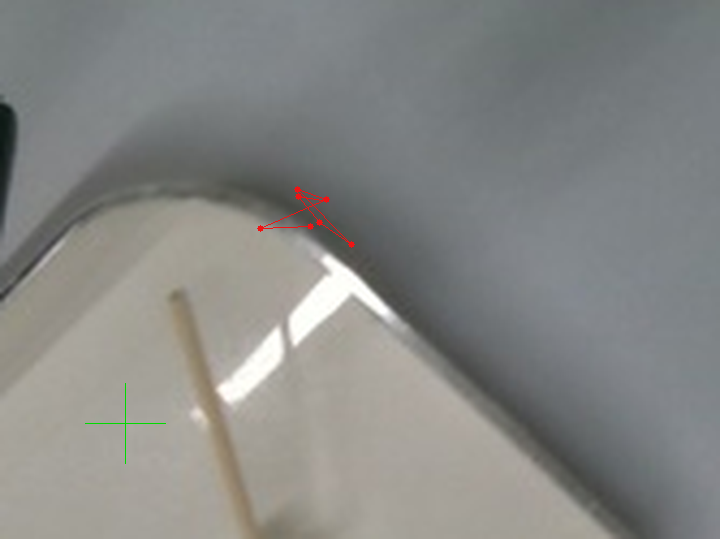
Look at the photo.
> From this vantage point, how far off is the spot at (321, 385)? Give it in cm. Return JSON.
{"result_cm": 18.7}
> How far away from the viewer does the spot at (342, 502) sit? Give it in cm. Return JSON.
{"result_cm": 20.0}
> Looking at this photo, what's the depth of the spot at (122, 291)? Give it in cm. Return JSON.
{"result_cm": 18.6}
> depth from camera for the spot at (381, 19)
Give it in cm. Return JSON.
{"result_cm": 15.5}
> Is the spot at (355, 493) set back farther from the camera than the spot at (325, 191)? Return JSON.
{"result": true}
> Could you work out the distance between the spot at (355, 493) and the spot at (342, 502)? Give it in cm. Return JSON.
{"result_cm": 0.4}
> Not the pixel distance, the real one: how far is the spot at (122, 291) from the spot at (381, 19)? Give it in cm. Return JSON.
{"result_cm": 7.3}
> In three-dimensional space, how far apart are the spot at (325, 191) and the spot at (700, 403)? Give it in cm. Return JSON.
{"result_cm": 8.2}
